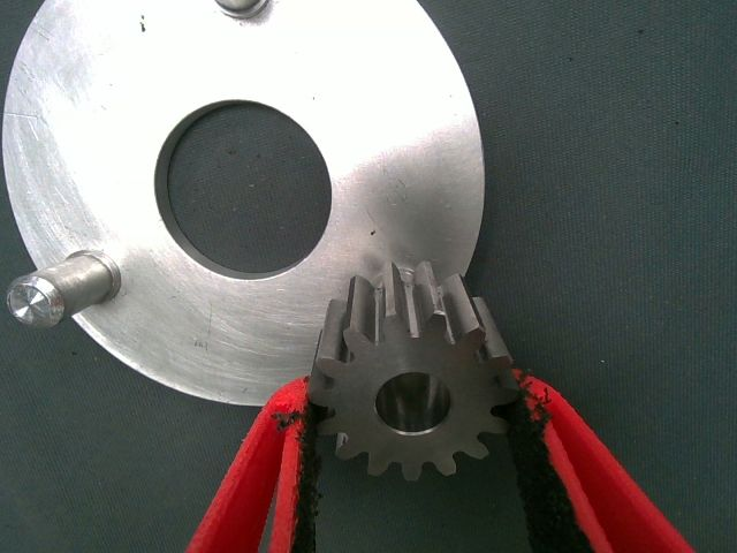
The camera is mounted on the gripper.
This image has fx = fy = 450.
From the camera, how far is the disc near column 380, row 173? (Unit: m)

Approximately 0.126m.

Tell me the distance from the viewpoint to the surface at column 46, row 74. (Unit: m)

Roughly 0.118m from the viewpoint.

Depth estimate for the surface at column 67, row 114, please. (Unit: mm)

It's 121mm away.

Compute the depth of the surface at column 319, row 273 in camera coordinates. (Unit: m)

0.134m, roughly.

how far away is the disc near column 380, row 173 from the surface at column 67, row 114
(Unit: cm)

Straight line: 8.8cm.

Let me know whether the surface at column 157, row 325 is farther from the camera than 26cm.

No.

